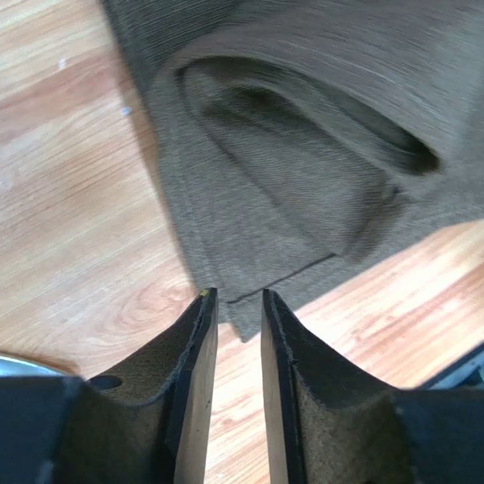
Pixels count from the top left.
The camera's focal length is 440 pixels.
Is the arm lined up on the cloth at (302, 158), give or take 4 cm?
Yep.

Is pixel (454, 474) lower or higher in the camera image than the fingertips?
In the camera image, pixel (454, 474) appears lower than the fingertips.

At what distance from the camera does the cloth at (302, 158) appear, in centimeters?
Close to 19.8 cm.

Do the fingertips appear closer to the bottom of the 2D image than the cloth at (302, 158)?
Yep.

